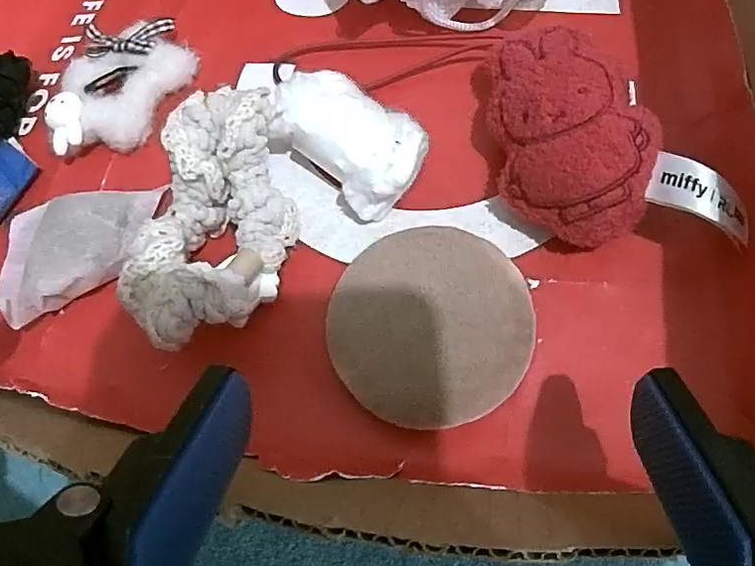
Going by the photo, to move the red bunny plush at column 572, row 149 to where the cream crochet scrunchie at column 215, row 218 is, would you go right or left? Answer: left
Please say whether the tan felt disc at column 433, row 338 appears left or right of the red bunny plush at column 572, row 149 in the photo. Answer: left
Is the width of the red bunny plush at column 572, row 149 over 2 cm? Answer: yes
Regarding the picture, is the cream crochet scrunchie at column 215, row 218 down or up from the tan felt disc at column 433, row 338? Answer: up
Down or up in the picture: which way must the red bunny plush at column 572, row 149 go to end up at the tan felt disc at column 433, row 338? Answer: down
